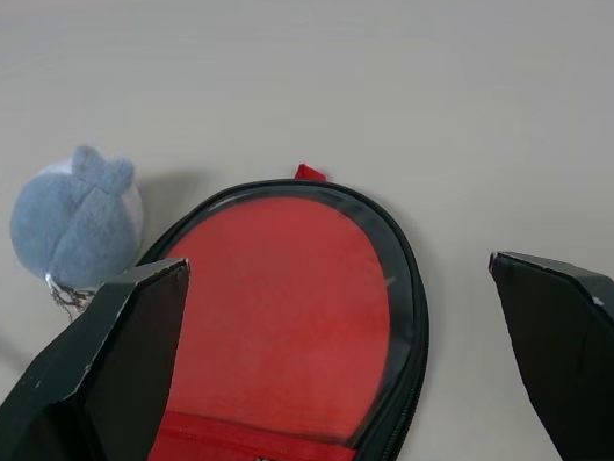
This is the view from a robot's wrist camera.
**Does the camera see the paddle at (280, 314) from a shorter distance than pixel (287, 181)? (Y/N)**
Y

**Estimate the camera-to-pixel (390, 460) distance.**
About 19.6 cm

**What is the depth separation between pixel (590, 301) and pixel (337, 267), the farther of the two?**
About 18.1 cm

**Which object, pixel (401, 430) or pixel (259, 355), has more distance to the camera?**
Pixel (259, 355)

